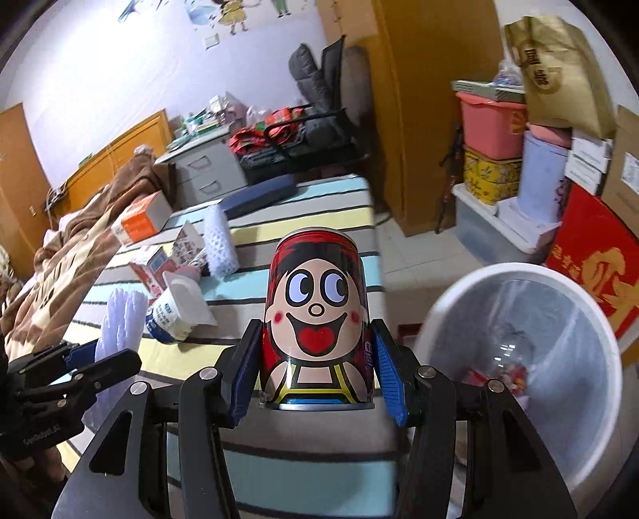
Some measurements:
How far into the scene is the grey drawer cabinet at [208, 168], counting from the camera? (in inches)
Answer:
39
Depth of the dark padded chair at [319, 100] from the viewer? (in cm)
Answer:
72
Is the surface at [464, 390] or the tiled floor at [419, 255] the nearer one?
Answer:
surface at [464, 390]
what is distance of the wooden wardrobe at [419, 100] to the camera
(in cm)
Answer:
61
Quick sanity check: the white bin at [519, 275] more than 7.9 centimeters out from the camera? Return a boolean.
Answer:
True
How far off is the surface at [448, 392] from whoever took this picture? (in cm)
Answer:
6
